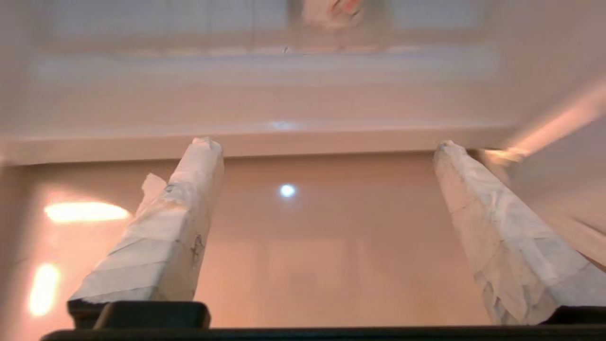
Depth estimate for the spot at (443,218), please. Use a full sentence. The camera is separated from the spot at (443,218) by 231 mm.
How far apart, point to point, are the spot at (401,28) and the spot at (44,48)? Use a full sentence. The spot at (401,28) and the spot at (44,48) sit about 244 mm from each other.
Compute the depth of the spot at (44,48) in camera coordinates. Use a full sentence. From where the picture was taken, the spot at (44,48) is about 205 mm away.
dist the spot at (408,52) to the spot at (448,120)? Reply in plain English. Straight-line distance, the spot at (408,52) to the spot at (448,120): 56 mm.
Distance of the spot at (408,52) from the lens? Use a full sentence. The camera's distance to the spot at (408,52) comes out to 217 mm.
